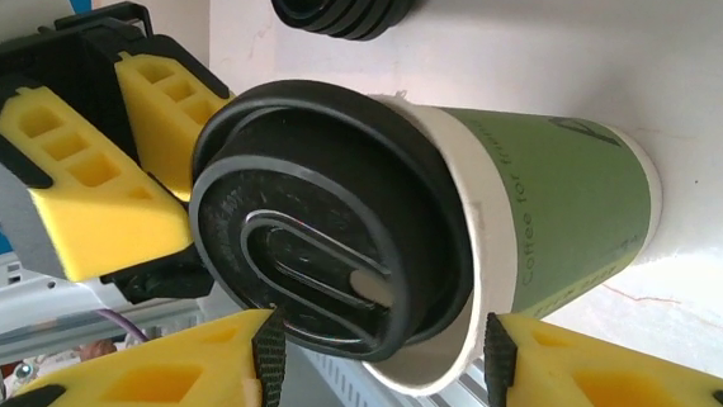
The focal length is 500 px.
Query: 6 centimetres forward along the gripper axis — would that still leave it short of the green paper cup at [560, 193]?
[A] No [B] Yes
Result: [A]
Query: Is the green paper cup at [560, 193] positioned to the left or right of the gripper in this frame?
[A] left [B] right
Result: [B]
